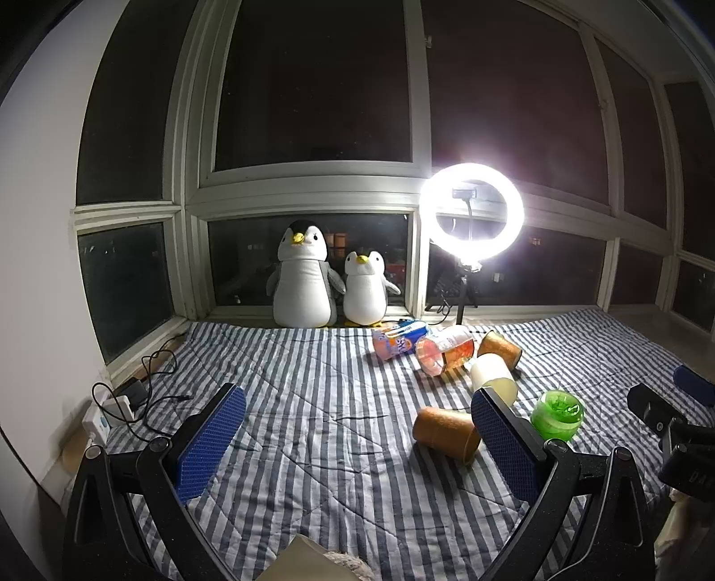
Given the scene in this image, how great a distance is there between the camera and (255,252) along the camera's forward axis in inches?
33.02

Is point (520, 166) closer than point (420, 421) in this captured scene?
No

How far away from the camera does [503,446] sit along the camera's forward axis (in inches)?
3.09

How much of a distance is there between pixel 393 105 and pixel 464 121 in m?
0.24

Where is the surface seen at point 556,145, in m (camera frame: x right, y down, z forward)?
(0.732, -0.592, 0.691)

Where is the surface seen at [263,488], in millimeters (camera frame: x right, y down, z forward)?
(-121, 233, 276)

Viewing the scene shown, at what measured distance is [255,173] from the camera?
27.58 inches

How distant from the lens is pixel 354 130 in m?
0.69

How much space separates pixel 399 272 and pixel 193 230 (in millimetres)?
686

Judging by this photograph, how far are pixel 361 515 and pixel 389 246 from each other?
2.394ft

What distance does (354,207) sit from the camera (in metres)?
0.75

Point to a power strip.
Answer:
[116,402]

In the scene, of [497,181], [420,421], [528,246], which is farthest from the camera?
[528,246]

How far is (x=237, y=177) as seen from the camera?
702 mm

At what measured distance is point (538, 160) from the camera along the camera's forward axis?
0.72 meters

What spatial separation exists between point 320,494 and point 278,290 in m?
0.57

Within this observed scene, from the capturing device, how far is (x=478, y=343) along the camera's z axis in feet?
2.17

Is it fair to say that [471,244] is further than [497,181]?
Yes
